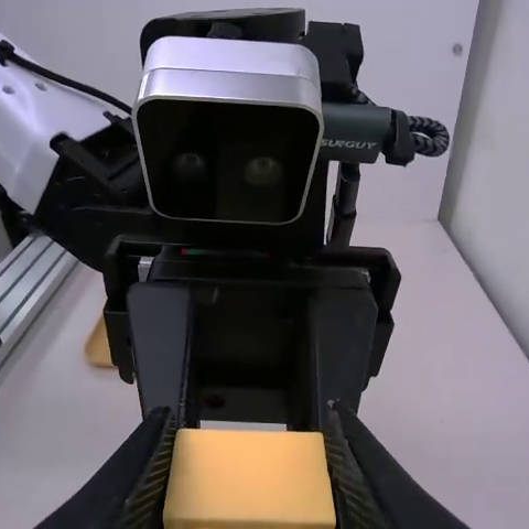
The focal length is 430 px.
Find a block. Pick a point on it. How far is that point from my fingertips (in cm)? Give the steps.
Where the fingertips would meet: pixel (248, 428), depth ≈ 9.5 cm
Block: pixel (250, 478), depth ≈ 8.4 cm
Ahead = object depth − fingertip depth = 8.4 − 9.5 = -1.1 cm
Right of the fingertips ≈ 0.0 cm
Down from the fingertips ≈ 0.6 cm
Distance = √(ahead² + right² + down²) = √((-1.1)² + 0.0² + 0.6²) = 1.3 cm
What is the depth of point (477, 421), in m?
0.468
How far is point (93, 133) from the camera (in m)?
0.234
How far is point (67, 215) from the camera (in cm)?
22.8
